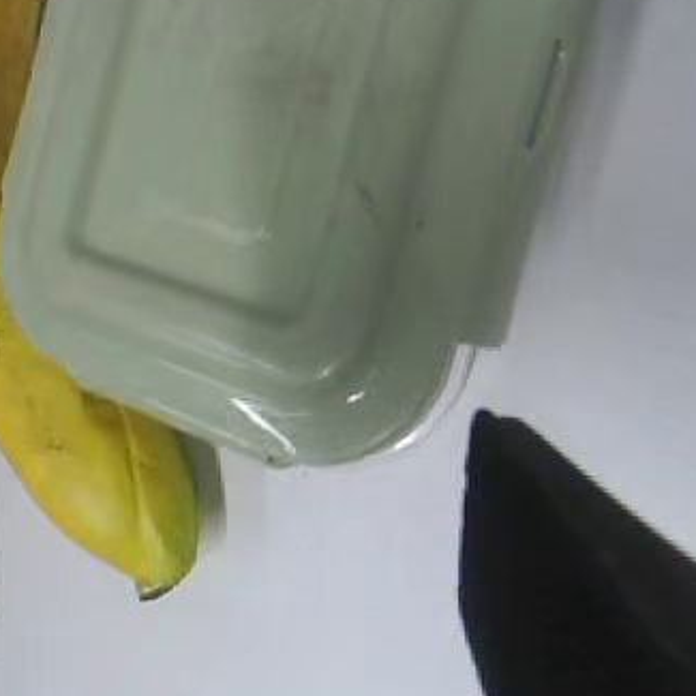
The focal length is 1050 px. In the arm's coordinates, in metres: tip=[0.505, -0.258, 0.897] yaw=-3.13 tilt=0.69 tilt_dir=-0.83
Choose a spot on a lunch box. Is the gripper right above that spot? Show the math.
Lunch box: at (303, 118)
Going straight down, the gripper lands at: (386, 446)
Offset right in the image ≈ -0.012 m
Offset up in the image ≈ 0.054 m
Image right, in the arm's axes = (cos(yaw), sin(yaw)) = (cos(-3.13), sin(-3.13)) = (-1.000, -0.012)
Image up, in the arm's axes = (-sin(yaw), cos(yaw)) = (0.012, -1.000)
Move = offset right × image right + offset up × image up = -0.012 × (-1.000, -0.012) + 0.054 × (0.012, -1.000) = (0.013, -0.054) m
Target = tip + move = (0.505, -0.258) + (0.013, -0.054) = (0.518, -0.312) m
Length of the move = √(0.013² + (-0.054)²) = 0.056 m
Lined up (within 0.02 m)? 0.056 ≥ 0.02, so no
